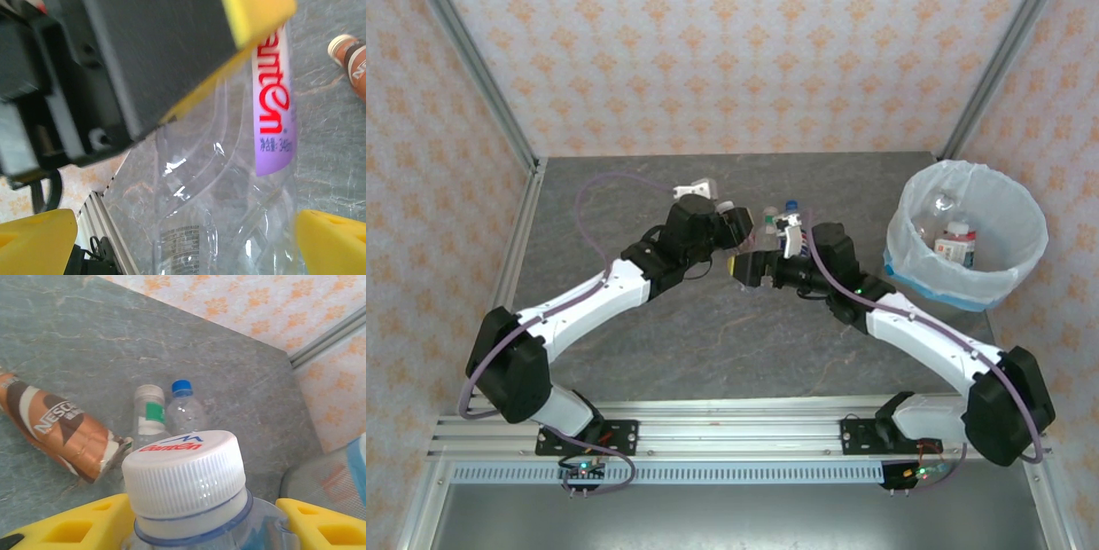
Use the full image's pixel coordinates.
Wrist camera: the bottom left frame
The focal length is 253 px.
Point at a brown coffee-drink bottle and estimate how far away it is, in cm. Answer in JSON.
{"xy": [58, 430], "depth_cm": 23.6}
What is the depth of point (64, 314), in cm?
35.7
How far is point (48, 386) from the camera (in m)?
0.303
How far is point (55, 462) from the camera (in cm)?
27.4
